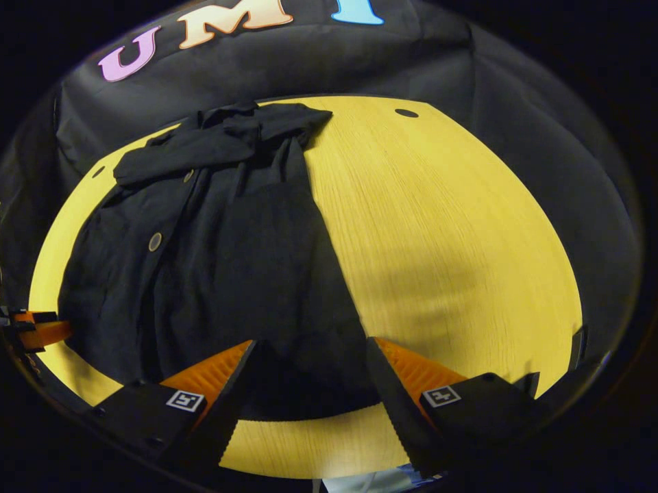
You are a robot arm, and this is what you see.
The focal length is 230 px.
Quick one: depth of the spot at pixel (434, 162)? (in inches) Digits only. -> 11.7
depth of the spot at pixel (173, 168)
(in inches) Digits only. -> 9.8
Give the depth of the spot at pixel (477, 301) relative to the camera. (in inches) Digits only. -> 6.6
